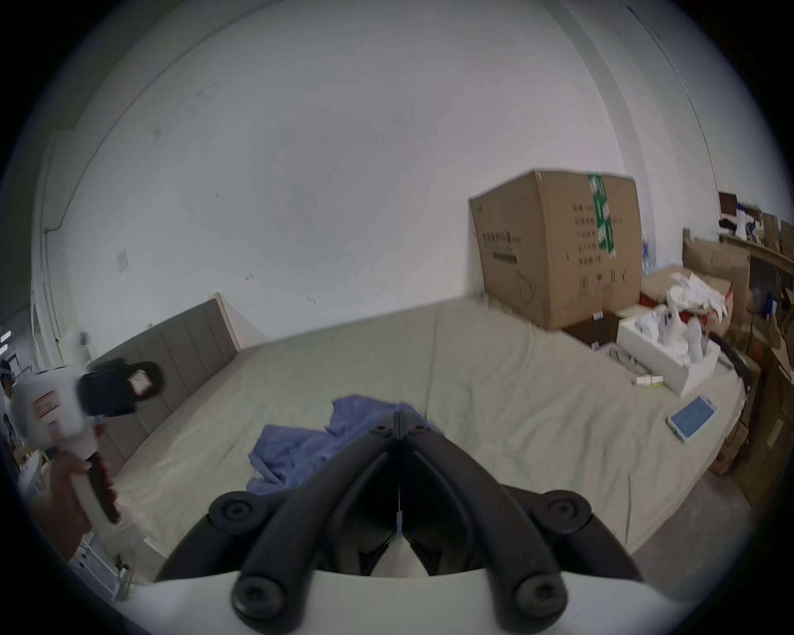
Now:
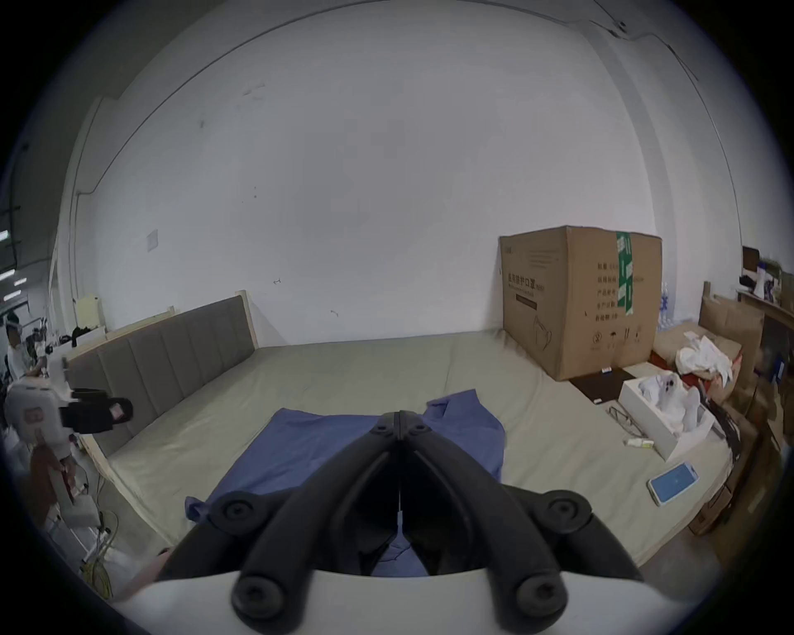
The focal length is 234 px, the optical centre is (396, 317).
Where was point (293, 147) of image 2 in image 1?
[247, 141]
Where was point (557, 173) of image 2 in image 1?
[519, 131]
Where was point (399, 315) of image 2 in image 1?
[377, 292]
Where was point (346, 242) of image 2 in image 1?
[312, 226]
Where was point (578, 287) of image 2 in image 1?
[556, 232]
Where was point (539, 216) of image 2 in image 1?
[507, 174]
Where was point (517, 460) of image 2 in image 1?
[522, 418]
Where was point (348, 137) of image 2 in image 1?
[302, 122]
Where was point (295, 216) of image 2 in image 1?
[258, 209]
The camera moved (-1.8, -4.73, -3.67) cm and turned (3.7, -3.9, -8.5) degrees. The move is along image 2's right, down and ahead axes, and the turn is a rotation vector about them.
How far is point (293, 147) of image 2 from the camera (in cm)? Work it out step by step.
Match in image 1: (247, 141)
Lens distortion: too large to triangulate
Depth ≈ 104.3 cm
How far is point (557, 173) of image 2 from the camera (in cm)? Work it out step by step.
Match in image 1: (519, 131)
Lens distortion: too large to triangulate
Depth ≈ 95.5 cm
